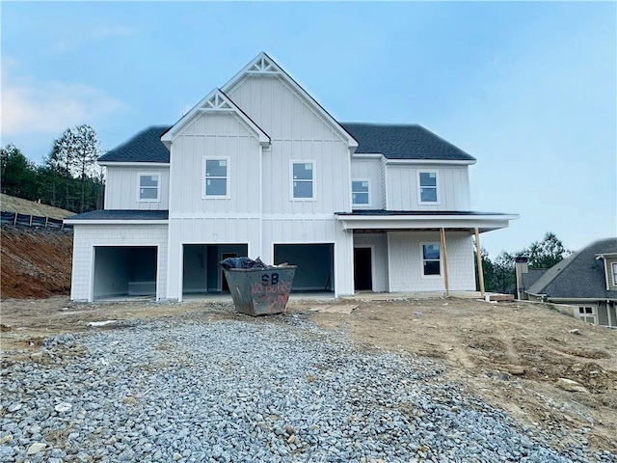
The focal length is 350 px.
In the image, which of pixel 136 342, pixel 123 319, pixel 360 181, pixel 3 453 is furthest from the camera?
pixel 360 181

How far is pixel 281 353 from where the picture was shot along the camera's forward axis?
223 inches

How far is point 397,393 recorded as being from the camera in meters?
4.27

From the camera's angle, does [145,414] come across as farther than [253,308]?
No

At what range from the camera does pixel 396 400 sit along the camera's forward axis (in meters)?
4.06

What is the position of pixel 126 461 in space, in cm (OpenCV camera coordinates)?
(-136, 173, 266)

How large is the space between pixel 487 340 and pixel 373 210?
29.5ft

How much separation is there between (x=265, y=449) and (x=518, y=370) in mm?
4412

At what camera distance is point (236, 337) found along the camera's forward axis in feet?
21.7

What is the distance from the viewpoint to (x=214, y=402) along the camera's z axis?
371cm

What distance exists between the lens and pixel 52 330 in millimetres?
7105

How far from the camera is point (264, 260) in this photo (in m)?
13.4

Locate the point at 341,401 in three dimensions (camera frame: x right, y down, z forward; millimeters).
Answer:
(373, 1908, 3979)

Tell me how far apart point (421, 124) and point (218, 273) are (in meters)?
14.1

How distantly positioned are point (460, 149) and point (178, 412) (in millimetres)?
17145

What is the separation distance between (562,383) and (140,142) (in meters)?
18.3

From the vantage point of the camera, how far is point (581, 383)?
203 inches

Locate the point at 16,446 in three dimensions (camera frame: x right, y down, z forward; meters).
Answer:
(-2.29, 1.69, 2.79)

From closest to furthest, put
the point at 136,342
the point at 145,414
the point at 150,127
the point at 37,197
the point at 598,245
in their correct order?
the point at 145,414, the point at 136,342, the point at 150,127, the point at 598,245, the point at 37,197

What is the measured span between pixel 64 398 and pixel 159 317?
5429 mm

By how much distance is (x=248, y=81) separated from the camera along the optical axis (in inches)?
563

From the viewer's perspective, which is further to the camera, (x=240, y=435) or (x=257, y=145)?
(x=257, y=145)

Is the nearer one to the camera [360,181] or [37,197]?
[360,181]
